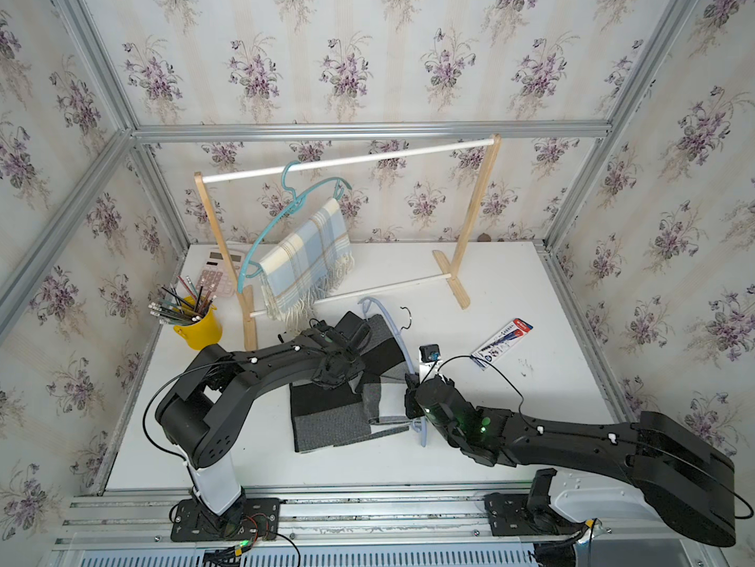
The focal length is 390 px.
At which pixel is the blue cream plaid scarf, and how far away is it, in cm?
(311, 267), 91.5 cm
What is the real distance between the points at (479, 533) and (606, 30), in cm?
105.9
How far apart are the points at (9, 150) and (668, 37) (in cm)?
126.5
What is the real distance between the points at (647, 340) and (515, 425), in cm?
54.4
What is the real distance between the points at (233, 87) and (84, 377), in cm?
72.8
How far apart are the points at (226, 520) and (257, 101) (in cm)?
88.5
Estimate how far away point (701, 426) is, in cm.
76.2
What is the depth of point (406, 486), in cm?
81.1
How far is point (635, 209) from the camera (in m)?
0.933
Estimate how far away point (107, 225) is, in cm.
90.3
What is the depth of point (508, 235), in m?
1.270
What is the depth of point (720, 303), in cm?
72.7
